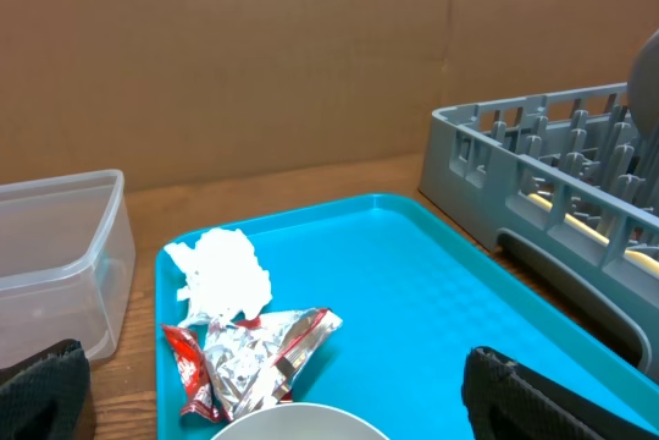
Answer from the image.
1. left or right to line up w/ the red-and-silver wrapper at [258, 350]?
left
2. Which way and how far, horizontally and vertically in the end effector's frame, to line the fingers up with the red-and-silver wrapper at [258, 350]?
13 millimeters left, 130 millimeters down
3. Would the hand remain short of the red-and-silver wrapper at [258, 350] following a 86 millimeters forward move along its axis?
yes
